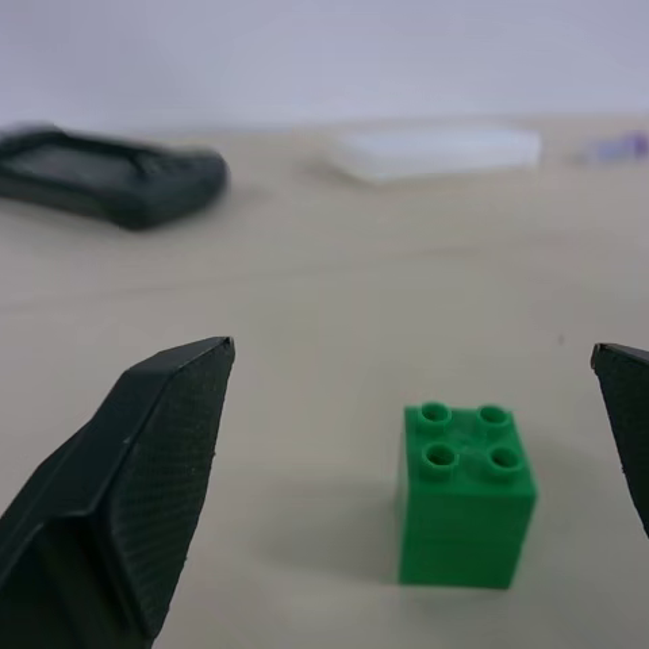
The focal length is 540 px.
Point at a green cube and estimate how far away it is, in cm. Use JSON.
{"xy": [467, 494], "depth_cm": 12.7}
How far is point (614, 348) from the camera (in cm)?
9.8
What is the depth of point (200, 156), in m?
0.404
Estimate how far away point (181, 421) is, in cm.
7.4
